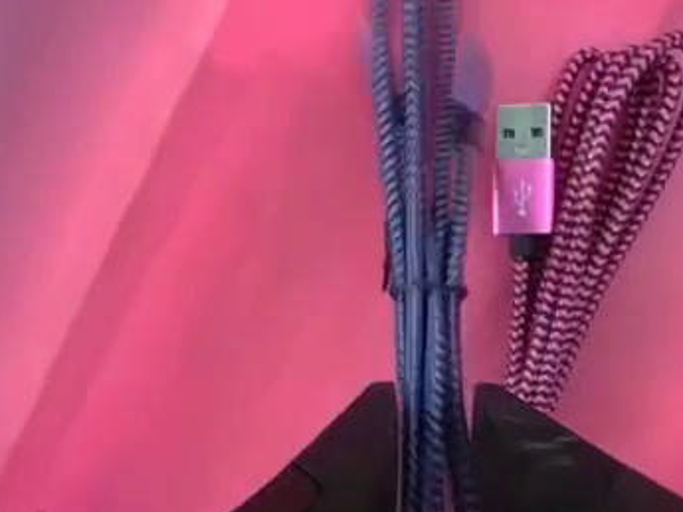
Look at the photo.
Q1. For point (442,99) and point (347,471), whose distance to the camera is larger?
A1. point (442,99)

Q2. For point (666,261) and point (480,396), whose distance to the camera is larger?
A2. point (666,261)

Q3. Estimate the real-world distance between point (442,99) and point (660,133).
A3. 4.7 centimetres

Q4. Say how far point (561,125) is from point (666,261).
A4. 4.2 centimetres

